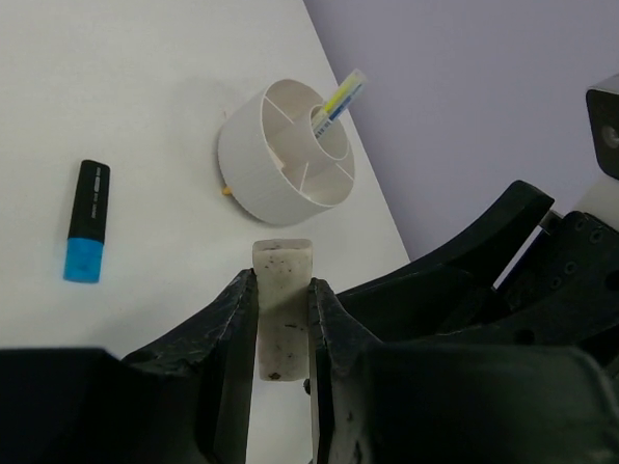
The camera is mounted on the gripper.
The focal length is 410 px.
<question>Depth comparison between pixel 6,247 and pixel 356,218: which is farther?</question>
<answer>Pixel 356,218</answer>
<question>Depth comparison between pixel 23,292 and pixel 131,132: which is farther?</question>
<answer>Pixel 131,132</answer>
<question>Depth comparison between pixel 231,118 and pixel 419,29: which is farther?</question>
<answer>Pixel 419,29</answer>
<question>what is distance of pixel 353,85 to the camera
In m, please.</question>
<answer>0.415 m</answer>
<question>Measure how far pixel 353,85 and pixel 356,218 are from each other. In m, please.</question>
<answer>0.261 m</answer>
